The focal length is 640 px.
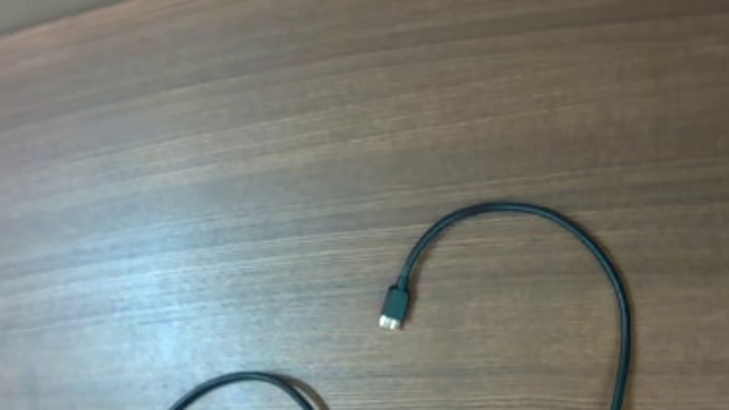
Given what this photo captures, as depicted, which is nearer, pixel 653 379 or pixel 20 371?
pixel 653 379

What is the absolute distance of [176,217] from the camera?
1.623 ft

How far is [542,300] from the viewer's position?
0.387 m

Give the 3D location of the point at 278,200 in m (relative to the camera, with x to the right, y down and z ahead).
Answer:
(-0.062, -0.003, 0.468)

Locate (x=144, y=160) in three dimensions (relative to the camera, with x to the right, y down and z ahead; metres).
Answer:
(-0.175, -0.035, 0.519)

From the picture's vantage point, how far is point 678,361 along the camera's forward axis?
35.2cm

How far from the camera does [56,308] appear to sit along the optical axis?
512 mm

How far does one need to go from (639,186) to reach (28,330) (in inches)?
18.56

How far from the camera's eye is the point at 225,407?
0.440m

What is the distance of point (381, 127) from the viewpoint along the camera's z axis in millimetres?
454

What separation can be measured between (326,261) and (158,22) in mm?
263

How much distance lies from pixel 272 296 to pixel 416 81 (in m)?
0.182

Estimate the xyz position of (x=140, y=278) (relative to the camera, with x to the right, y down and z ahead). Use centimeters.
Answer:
(-17.1, 5.7, 49.2)

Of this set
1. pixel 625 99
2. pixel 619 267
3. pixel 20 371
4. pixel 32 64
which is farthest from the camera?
pixel 32 64

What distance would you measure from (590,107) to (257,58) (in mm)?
253

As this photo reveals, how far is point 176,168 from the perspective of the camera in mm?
506

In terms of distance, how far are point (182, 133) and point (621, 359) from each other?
1.182 feet

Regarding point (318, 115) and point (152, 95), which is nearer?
point (318, 115)

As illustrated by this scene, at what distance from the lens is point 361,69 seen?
47.1cm

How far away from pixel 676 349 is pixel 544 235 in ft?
0.330

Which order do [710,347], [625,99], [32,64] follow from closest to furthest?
[710,347]
[625,99]
[32,64]

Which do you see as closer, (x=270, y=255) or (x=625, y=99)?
(x=625, y=99)

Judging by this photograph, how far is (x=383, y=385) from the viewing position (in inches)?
16.01
